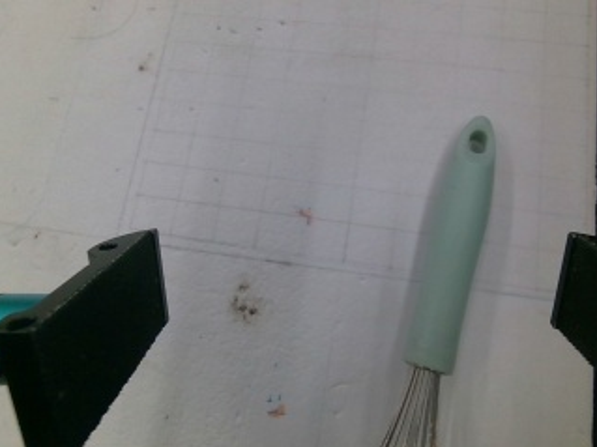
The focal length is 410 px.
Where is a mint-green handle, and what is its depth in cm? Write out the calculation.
Position in the image: (463, 201)
Edges: (427, 237), (480, 249)
Size in pixels = sqrt((480 - 427)^2 + (249 - 237)^2) = 54 px
Actual size ≈ 2.5 cm
Depth = focal length * actual size / size in pixels = 410 * 2.5 / 54 = 19.0 cm
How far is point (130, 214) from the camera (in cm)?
22.1
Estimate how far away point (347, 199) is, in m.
0.213
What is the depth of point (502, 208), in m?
0.206
